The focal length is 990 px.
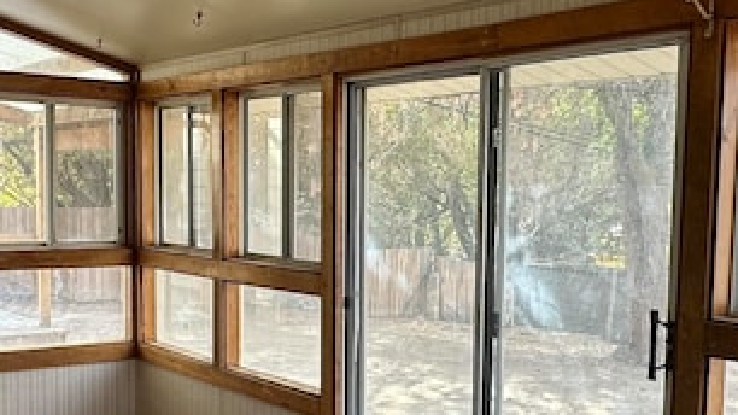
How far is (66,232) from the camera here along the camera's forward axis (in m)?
6.22

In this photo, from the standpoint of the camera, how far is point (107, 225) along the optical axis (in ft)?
21.0

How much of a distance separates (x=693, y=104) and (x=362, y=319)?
203 centimetres

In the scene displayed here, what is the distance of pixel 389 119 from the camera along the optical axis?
14.7ft

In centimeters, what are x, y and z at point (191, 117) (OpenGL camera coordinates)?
(-104, 52, -590)

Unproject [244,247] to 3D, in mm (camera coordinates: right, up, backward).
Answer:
(-683, -222, -5456)

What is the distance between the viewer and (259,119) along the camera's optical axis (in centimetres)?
532

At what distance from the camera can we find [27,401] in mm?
6018

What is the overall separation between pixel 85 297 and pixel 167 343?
617mm

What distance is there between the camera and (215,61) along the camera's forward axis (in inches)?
218

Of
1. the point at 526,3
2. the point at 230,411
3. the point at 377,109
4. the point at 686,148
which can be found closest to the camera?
the point at 686,148

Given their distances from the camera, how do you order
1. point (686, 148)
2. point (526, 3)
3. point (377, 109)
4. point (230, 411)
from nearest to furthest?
point (686, 148) → point (526, 3) → point (377, 109) → point (230, 411)

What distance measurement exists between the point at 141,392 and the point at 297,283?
203cm

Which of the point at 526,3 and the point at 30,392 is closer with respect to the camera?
the point at 526,3

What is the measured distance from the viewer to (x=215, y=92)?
5.53m

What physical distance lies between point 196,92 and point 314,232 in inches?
51.4

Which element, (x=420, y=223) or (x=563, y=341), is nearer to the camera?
(x=563, y=341)

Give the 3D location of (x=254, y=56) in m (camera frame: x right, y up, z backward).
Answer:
(-0.59, 0.77, -5.21)

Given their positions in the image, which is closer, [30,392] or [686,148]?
[686,148]

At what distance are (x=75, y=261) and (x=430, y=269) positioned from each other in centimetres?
289

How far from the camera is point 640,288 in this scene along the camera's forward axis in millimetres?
3304

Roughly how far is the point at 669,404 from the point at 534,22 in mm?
1428

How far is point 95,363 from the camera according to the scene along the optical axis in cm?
626
